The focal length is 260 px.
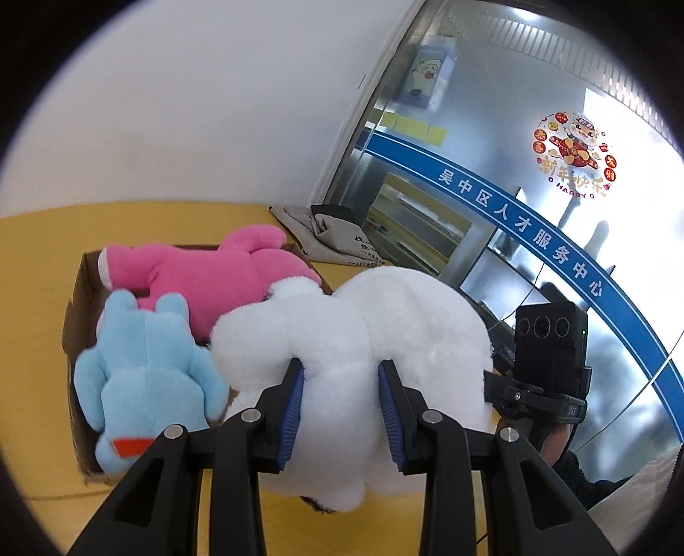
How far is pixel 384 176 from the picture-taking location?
0.988 meters

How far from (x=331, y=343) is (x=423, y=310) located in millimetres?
55

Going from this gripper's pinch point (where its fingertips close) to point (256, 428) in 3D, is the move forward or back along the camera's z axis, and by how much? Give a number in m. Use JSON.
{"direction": "back", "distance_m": 0.060}

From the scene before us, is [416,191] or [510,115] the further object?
[416,191]

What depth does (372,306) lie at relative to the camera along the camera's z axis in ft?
0.460

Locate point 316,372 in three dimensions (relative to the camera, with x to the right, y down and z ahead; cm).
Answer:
(-1.2, 3.3, 11.4)

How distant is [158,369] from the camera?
0.195 metres

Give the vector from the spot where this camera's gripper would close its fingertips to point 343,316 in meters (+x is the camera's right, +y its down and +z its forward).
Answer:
(0.000, -0.025, 0.001)

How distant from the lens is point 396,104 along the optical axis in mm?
866

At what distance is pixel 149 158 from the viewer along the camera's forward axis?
1.758 feet

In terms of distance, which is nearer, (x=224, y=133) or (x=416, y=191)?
(x=224, y=133)

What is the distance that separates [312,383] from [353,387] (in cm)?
1.8

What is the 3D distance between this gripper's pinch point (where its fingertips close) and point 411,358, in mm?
35

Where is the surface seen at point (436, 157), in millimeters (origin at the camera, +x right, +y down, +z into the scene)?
(335, -511, 829)

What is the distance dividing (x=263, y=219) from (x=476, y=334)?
2.709ft

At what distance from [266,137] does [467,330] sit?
0.890 meters

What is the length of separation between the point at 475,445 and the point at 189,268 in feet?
1.154

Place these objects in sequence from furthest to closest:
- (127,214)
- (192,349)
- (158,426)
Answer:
(127,214), (192,349), (158,426)

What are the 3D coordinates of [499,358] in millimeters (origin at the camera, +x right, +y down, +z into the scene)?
(527, 206, 775)

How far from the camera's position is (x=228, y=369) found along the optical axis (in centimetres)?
12.3

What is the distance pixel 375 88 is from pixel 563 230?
2.854 ft

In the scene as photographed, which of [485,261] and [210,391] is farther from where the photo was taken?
[485,261]

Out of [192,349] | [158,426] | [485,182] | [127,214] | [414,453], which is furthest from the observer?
[485,182]

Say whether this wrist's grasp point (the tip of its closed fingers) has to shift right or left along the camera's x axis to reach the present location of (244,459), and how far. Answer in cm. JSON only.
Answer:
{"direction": "left", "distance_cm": 2.6}

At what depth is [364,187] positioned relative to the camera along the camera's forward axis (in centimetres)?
104.9

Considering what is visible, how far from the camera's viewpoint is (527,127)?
0.582m

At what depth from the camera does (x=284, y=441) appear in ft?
0.237
